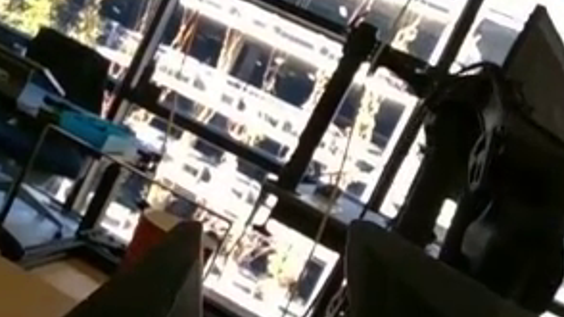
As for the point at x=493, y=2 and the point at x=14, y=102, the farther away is the point at x=493, y=2.
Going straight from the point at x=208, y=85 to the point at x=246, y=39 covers thirty-two centimetres.
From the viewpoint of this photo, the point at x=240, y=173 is three hundred thirty-six centimetres away.
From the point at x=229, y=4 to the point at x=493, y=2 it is one hundred thirty-four centimetres.
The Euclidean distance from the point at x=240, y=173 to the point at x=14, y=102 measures one hundred fifty-one centimetres.
